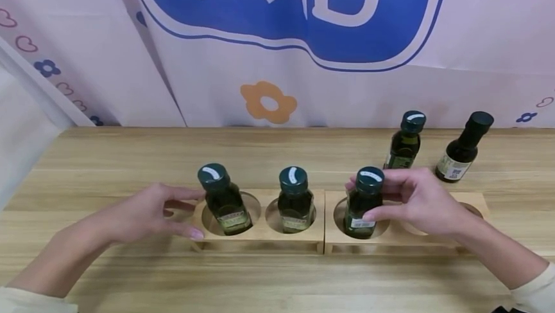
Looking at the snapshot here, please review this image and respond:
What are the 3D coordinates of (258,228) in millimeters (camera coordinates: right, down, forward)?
(-25, 106, 408)

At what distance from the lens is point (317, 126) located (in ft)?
2.036

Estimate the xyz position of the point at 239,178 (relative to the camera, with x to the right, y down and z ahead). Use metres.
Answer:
(-0.062, 0.042, 0.534)

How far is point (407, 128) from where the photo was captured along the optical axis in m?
0.422

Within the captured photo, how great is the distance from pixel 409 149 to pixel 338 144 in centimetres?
16.6

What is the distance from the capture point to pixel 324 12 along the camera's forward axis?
404 mm

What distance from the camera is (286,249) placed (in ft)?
1.418

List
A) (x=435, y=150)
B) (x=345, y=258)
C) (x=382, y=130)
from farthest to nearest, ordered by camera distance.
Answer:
(x=382, y=130)
(x=435, y=150)
(x=345, y=258)

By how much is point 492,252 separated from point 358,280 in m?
0.175

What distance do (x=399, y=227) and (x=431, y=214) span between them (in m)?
0.079

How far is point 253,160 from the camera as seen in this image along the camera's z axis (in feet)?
1.854

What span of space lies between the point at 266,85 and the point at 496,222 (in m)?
0.449

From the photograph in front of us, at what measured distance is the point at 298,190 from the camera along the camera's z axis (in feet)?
1.150

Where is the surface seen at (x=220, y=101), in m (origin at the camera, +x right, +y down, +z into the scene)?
(-0.103, -0.110, 0.603)

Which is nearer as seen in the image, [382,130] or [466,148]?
[466,148]

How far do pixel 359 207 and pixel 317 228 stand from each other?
7.1cm

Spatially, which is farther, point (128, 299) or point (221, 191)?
point (128, 299)

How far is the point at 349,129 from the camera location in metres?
0.609

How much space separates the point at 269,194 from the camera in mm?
443

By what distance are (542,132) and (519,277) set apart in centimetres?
44.7

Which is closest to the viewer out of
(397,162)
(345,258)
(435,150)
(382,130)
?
(345,258)

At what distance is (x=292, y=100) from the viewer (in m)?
0.570

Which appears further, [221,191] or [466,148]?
[466,148]
